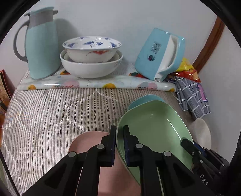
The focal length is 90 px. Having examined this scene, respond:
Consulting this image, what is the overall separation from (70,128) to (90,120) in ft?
0.160

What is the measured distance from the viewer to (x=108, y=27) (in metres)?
0.262

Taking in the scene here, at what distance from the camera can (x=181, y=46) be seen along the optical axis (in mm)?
182

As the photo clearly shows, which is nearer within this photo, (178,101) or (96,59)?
(96,59)

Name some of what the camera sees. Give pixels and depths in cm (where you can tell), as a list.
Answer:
- green square plate (152,129): 15.4 cm
- floral mat (96,83): 24.1 cm
- blue plate (144,99): 23.9 cm
- pink plate (90,140): 16.0 cm
- light blue jug (42,45)

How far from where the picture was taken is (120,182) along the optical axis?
131 millimetres

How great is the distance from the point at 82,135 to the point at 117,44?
271 mm

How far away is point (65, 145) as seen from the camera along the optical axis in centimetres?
15.3

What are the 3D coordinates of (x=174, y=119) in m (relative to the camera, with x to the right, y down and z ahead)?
(0.111, 0.030, 0.157)

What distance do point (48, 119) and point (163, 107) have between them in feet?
0.830

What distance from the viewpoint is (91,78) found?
246 mm

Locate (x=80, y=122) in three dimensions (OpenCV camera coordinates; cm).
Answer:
(-8.7, 3.8, 19.0)

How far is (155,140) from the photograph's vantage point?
14.5cm

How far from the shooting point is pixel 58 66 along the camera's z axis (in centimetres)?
26.0

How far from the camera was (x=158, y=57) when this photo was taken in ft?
0.846

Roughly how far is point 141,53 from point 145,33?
0.114 m

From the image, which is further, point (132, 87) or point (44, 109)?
point (132, 87)
